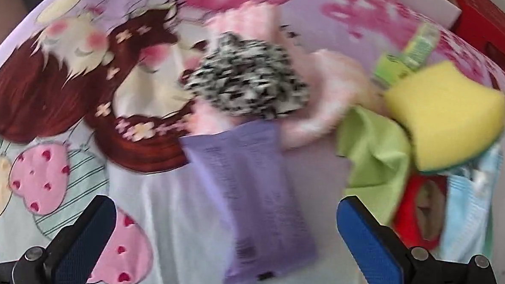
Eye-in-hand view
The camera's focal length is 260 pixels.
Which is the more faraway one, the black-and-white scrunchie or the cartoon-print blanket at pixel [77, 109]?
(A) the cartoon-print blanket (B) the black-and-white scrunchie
(A) the cartoon-print blanket
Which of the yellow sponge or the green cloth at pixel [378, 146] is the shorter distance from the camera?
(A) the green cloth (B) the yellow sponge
(B) the yellow sponge
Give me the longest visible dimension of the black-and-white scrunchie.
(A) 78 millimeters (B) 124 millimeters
(A) 78 millimeters
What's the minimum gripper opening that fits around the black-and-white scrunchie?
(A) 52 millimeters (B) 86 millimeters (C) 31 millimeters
(A) 52 millimeters
